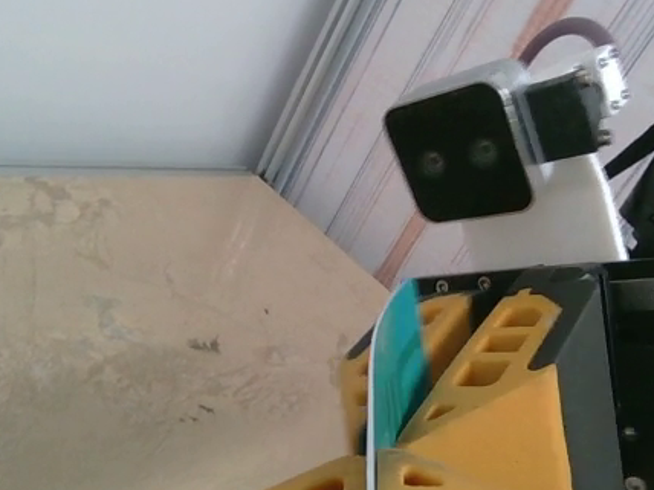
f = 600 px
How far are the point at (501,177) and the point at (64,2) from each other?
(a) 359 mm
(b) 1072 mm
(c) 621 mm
c
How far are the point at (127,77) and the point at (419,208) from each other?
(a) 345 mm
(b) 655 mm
b
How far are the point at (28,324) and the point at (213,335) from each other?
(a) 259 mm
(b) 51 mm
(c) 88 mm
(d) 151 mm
d
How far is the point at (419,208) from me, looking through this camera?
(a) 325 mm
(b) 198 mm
b
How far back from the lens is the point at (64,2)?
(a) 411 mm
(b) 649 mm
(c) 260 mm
b
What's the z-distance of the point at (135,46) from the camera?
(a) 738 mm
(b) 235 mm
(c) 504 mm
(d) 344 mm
a
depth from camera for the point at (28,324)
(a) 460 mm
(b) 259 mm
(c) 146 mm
a
